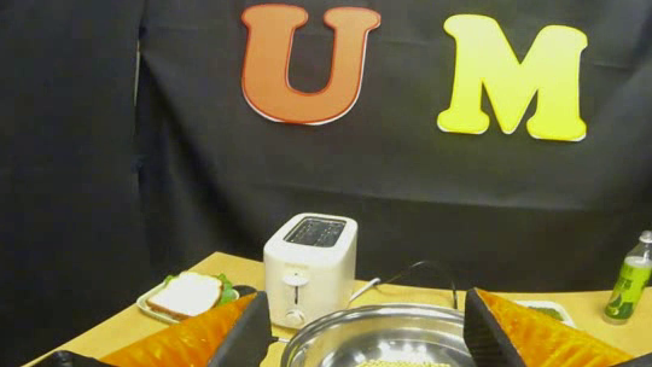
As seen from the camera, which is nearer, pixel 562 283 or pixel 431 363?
pixel 431 363

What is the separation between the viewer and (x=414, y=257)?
82.2 centimetres

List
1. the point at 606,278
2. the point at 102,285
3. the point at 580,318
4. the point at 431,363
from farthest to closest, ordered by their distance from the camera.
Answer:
the point at 102,285
the point at 606,278
the point at 580,318
the point at 431,363

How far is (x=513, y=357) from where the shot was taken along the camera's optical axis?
9.2 cm

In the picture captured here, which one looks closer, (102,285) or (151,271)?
(102,285)

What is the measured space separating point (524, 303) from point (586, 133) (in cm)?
43.8

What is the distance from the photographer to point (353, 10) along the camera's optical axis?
30.73 inches

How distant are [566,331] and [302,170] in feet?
2.50

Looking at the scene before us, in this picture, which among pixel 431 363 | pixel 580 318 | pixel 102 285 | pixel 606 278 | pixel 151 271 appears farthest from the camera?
pixel 151 271

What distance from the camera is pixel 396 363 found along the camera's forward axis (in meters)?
0.43

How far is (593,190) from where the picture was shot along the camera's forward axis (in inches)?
27.39

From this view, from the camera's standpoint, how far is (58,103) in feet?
2.21

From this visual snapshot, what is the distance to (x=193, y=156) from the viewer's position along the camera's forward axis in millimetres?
878

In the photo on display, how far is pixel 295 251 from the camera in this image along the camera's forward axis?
0.54 meters

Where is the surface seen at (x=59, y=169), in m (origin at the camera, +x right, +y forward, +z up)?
(-0.585, 0.698, 0.009)

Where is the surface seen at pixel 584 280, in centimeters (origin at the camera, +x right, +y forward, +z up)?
(56.9, 70.9, -27.6)

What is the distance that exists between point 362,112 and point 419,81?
145 mm

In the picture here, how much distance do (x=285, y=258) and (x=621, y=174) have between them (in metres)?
0.73

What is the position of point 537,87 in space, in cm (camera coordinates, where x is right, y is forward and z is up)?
(45.9, 72.3, 22.8)

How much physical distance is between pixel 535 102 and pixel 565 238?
1.157 feet

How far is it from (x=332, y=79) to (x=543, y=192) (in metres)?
0.54

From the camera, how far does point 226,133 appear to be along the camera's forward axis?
0.86 meters
